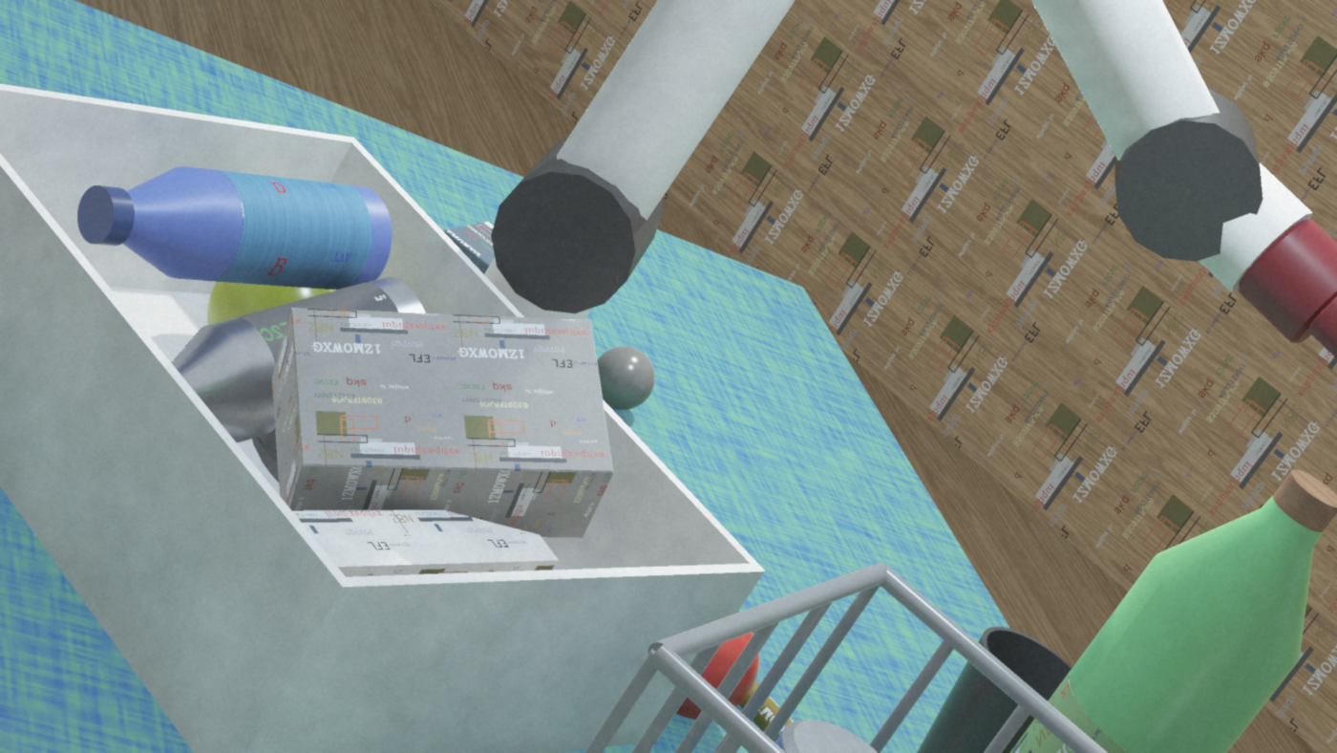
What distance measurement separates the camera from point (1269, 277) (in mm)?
1462

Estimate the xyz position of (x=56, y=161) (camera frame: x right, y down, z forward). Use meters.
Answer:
(-0.333, -0.117, 1.373)

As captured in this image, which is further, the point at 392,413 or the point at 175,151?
the point at 175,151

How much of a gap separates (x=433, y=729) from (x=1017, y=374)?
11.760 ft

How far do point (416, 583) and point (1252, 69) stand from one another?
11.681ft

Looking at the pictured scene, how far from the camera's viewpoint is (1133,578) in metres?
4.60

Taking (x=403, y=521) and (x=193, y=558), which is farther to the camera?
(x=403, y=521)

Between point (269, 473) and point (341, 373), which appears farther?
point (269, 473)

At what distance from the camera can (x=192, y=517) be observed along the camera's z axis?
1143 mm

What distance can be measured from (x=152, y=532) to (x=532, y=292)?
1.193ft

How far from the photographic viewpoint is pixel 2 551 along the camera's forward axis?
1189mm

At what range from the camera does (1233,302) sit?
14.673 feet

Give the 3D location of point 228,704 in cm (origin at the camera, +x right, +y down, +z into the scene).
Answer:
(-19.6, 14.6, 112.2)

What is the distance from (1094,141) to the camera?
180.83 inches

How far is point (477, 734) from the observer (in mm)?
1232

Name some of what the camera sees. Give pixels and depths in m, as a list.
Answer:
- ball (626,377): 1.669 m
- box (442,417): 1.229 m

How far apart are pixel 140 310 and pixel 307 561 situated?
40.9 centimetres

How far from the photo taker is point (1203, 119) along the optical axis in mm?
1457
